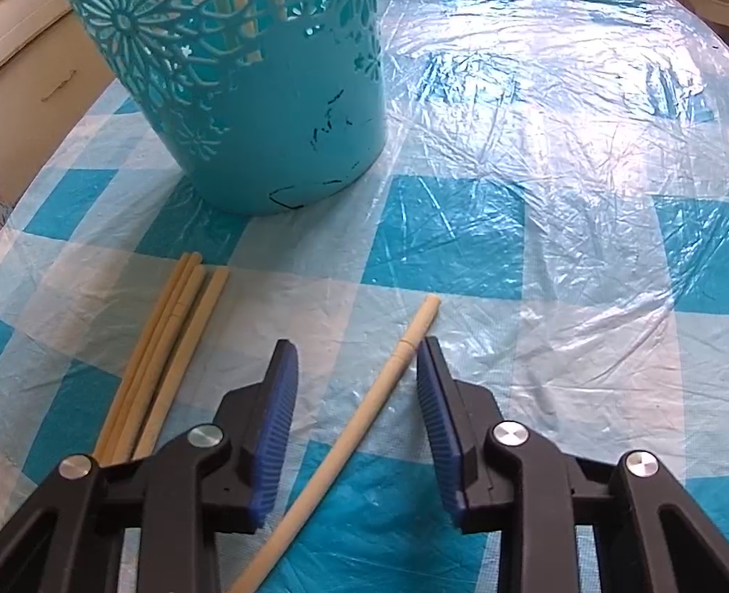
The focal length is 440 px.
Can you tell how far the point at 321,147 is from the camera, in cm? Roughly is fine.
16
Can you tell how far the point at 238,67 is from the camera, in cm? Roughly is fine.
12
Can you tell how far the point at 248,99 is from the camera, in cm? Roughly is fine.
13
